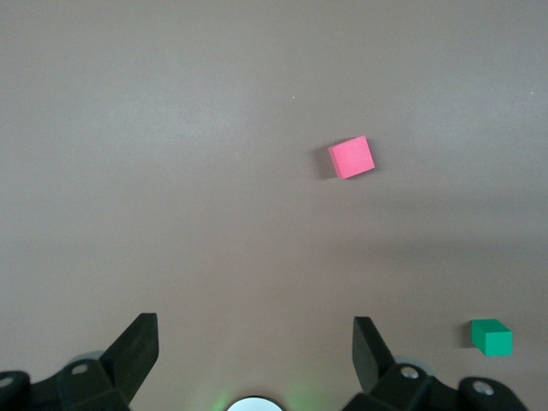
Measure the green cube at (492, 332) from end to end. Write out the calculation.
True size ~ 7.1 cm
Opposite edges: (492, 318), (492, 355)
Size in pixels = 355 - 318 = 37 px
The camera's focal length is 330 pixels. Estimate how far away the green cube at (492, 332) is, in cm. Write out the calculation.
Depth = focal length * true size / size in pixels = 330 * 7.1 / 37 = 63.3 cm
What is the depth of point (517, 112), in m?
0.606
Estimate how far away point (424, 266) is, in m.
0.663
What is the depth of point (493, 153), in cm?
62.0
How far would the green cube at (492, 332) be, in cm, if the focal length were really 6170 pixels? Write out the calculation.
Depth = focal length * true size / size in pixels = 6170 * 7.1 / 37 = 1184.0 cm
